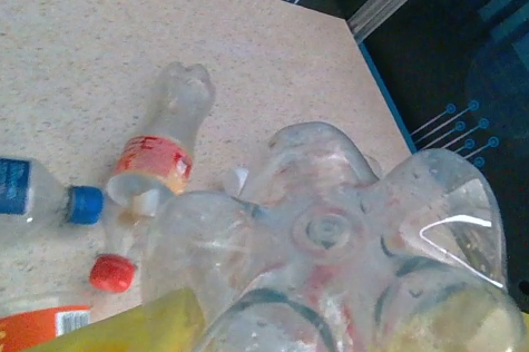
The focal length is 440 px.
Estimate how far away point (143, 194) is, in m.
0.362
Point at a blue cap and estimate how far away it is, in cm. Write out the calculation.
Position in the image: (86, 198)
Edge pixels: (85, 224), (86, 186)
Size in pixels = √((86 - 85)² + (224 - 186)²) = 38 px
Real size ≈ 2.9 cm
Depth = focal length × real size / size in pixels = 440 × 2.9 / 38 = 33.6 cm
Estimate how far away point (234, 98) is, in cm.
56.0
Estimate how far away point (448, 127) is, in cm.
79.7
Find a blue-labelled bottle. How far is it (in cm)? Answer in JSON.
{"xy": [17, 198], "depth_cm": 28.9}
